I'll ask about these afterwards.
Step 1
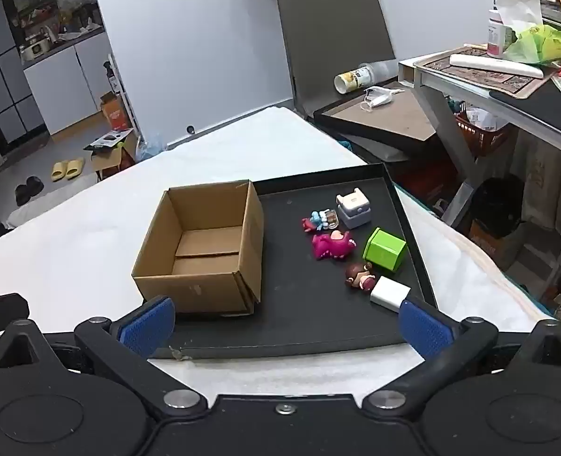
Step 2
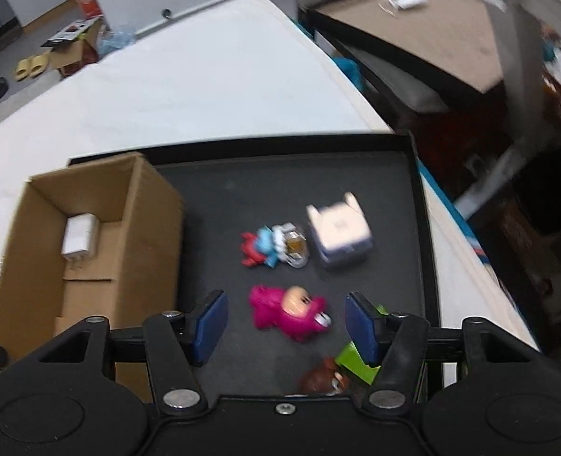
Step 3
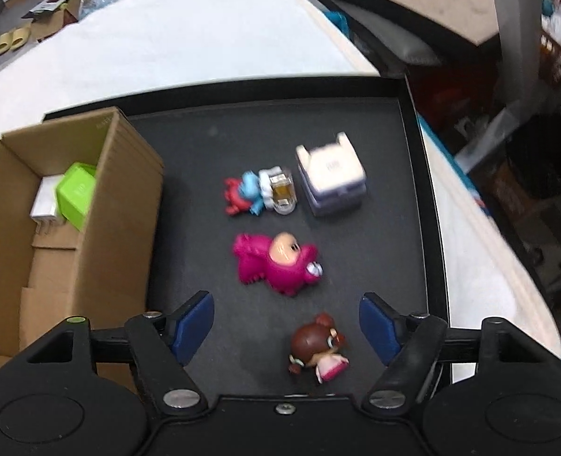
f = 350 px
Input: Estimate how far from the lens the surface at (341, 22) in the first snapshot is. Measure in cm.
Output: 100.0
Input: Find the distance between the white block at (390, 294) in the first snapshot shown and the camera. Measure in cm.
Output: 45.0
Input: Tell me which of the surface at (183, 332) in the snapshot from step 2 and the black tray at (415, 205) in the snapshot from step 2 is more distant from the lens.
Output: black tray at (415, 205) in the snapshot from step 2
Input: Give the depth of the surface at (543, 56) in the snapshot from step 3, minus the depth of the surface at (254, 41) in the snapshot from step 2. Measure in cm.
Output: -16.6
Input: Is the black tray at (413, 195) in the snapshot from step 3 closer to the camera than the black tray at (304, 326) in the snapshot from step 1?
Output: yes
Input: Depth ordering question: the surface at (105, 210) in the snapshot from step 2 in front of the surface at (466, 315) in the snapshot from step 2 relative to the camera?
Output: no
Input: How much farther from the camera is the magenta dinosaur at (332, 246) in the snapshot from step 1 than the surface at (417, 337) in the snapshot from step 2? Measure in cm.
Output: 44.1
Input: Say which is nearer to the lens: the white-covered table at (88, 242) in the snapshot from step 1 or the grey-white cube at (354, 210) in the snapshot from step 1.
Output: grey-white cube
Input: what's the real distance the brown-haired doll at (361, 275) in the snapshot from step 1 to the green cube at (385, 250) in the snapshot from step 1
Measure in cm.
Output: 5.0
